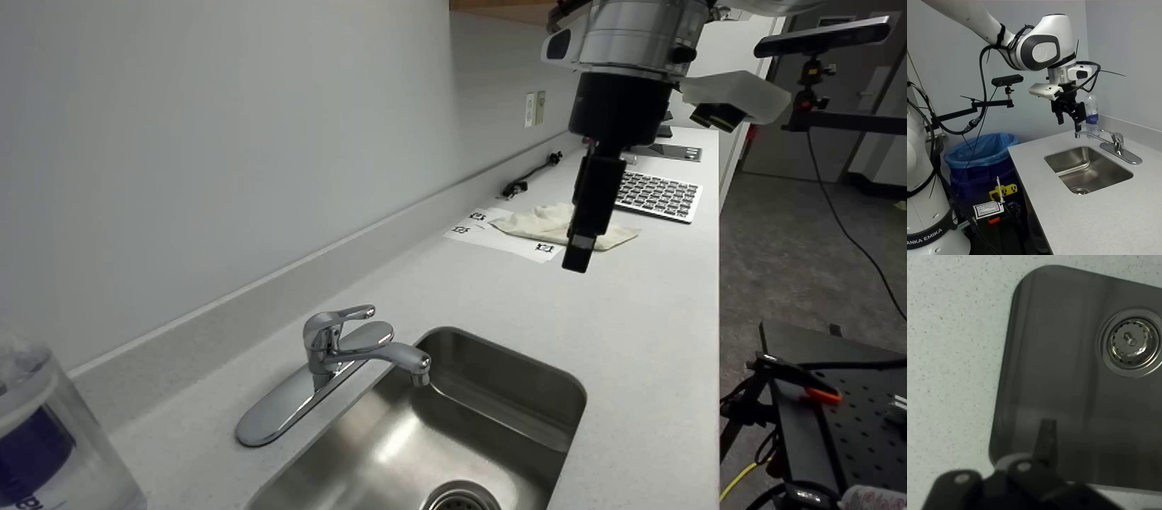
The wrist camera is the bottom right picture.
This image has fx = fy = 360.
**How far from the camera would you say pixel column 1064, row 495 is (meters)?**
0.094

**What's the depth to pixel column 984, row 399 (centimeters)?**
41.3

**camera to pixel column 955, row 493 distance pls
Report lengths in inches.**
4.1

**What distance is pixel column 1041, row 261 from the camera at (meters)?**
0.345

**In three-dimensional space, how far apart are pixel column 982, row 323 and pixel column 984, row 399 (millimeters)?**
89

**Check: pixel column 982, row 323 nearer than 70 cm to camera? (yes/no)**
yes

